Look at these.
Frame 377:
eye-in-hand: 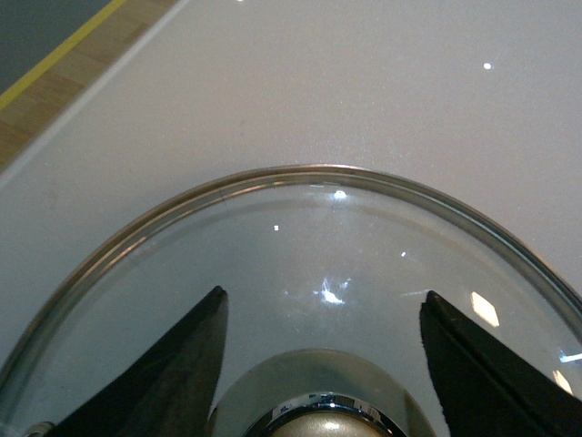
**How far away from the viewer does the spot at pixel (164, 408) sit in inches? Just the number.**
2.4

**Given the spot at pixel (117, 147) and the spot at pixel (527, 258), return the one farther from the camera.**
spot at pixel (117, 147)

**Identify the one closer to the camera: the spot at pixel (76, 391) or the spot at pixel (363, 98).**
spot at pixel (76, 391)

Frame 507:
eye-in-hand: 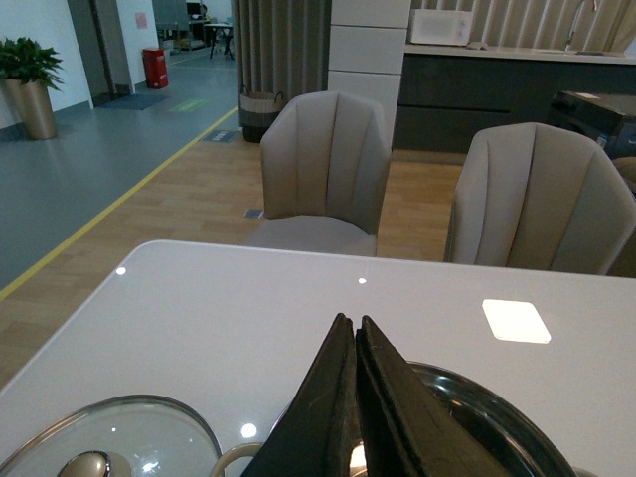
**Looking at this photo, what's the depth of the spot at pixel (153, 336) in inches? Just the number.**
23.2

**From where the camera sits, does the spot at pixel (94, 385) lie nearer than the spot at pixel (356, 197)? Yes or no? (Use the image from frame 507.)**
Yes.

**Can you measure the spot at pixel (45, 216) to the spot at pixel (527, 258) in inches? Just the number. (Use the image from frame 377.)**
8.7

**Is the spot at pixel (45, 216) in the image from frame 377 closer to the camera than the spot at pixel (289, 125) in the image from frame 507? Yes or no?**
Yes.

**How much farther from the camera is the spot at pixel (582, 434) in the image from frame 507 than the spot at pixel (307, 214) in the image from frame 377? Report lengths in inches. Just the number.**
11.4

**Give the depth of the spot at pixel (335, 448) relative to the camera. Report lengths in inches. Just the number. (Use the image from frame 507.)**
2.3

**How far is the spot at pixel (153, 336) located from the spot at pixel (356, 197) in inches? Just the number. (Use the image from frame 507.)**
38.4

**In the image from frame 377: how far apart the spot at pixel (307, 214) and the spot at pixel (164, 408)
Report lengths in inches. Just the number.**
4.7

